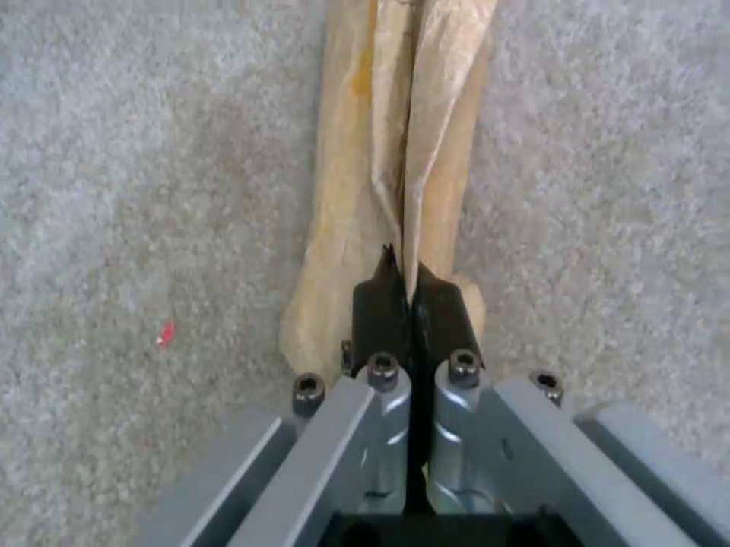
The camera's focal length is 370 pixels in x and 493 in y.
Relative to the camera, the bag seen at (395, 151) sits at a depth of 14 cm.
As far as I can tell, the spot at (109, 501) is 13 cm from the camera.
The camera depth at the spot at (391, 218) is 13 cm.
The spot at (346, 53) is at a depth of 14 cm.
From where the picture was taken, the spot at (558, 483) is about 6 cm away.
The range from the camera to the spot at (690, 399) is 16 cm.
